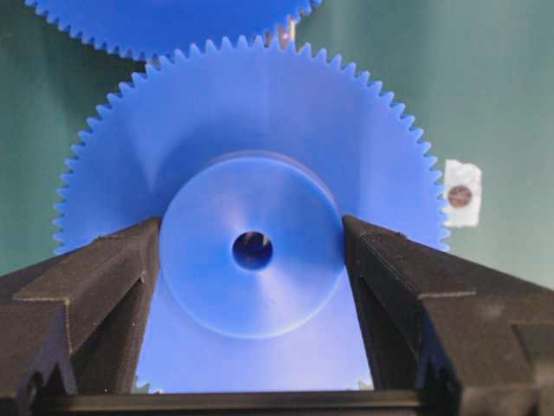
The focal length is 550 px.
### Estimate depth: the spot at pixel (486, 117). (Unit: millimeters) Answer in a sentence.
From where the picture was taken, the spot at pixel (486, 117) is about 258 mm away.

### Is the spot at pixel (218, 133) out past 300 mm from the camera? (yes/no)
No.

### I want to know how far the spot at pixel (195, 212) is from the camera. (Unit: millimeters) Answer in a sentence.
Along the camera's viewing axis, the spot at pixel (195, 212) is 153 mm out.

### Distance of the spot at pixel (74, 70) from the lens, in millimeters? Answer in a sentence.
The camera depth at the spot at pixel (74, 70) is 260 mm.

